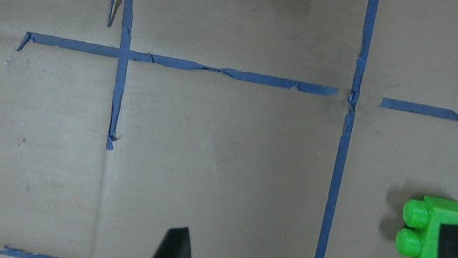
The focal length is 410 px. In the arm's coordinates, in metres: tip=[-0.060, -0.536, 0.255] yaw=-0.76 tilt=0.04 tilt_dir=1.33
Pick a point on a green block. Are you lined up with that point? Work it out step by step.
Green block: at (417, 240)
Going straight down, the gripper lands at: (300, 126)
Error right in the image ~ 0.114 m
Error up in the image ~ -0.113 m
Image right, in the arm's axes = (cos(yaw), sin(yaw)) = (cos(-0.76), sin(-0.76)) = (0.725, -0.689)
Image up, in the arm's axes = (-sin(yaw), cos(yaw)) = (0.689, 0.725)
Move = error right * image right + error up * image up = 0.114 * (0.725, -0.689) + (-0.113) * (0.689, 0.725) = (0.005, -0.160) m
New position = tip + move = (-0.060, -0.536) + (0.005, -0.160) = (-0.055, -0.696) m
Length of the move = sqrt(0.005**2 + (-0.160)**2) = 0.160 m
Lined up (within 0.02 m)? 0.160 >= 0.02, so no
